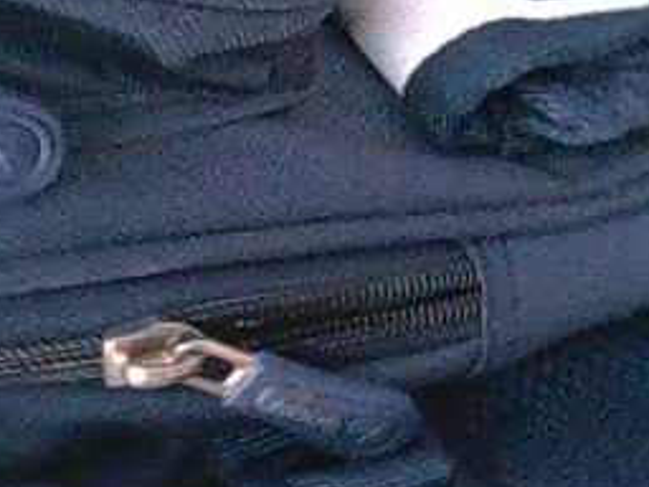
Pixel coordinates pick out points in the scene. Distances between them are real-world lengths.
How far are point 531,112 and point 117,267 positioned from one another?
7.5cm

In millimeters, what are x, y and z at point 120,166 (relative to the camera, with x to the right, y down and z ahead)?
(-28, -10, 136)

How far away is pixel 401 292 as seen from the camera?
158 mm

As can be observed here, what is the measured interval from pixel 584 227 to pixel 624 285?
1.4 cm

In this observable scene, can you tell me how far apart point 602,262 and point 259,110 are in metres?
0.067

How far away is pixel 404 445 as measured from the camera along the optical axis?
0.497 ft

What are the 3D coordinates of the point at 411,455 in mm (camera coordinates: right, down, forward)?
(13, 32, 150)

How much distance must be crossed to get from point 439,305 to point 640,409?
2.06 inches

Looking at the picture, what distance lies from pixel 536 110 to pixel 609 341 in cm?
5.3

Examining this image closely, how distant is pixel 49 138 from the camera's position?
4.88 inches

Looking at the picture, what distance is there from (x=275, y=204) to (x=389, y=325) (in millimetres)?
29

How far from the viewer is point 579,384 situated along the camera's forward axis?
18.8 cm

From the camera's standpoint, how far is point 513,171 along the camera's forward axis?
0.542ft

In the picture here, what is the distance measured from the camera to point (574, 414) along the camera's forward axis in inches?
7.26

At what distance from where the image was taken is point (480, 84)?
0.161 metres

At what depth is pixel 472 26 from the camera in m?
0.171

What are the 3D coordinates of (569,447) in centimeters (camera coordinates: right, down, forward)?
(4.5, 3.7, 18.0)

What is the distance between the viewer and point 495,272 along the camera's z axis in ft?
0.537
